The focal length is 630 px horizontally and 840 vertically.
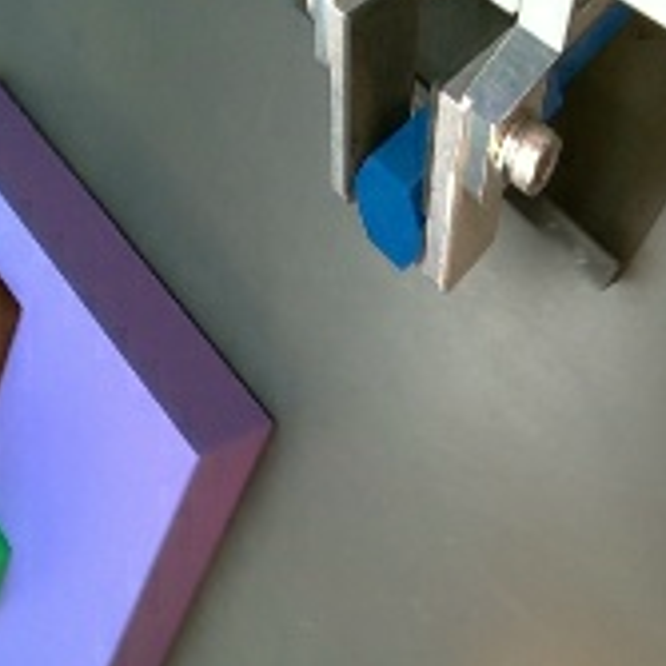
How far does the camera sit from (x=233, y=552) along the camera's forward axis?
11.65 inches

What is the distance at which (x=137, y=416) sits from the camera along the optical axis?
24.5 centimetres

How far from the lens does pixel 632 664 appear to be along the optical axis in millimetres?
215

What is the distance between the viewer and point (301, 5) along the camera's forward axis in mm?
206

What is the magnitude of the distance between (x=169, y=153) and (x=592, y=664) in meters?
0.24

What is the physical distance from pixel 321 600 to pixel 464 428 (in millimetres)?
90

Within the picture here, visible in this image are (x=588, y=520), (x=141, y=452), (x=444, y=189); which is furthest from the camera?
(x=141, y=452)

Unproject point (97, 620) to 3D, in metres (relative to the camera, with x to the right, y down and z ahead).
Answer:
(-0.097, 0.089, 0.264)

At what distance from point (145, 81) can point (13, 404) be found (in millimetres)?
126

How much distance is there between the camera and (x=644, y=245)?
8.06 inches

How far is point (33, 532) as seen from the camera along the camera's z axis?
10.98 inches

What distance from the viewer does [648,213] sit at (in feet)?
0.65

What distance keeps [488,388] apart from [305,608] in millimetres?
114

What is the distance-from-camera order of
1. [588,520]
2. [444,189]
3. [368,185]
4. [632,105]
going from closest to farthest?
[444,189]
[368,185]
[632,105]
[588,520]

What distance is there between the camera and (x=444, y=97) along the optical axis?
0.387ft

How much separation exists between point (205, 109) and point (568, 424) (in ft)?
0.61

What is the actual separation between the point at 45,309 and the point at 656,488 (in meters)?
0.24

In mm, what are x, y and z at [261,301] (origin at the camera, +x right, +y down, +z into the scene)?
(-31, -11, 279)

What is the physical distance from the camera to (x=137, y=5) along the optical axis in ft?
0.99

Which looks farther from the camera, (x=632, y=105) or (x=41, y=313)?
(x=41, y=313)

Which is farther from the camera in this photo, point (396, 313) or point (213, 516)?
point (213, 516)

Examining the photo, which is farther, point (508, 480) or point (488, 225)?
point (508, 480)

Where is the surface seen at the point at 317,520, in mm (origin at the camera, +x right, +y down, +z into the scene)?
(-7, 61, 273)
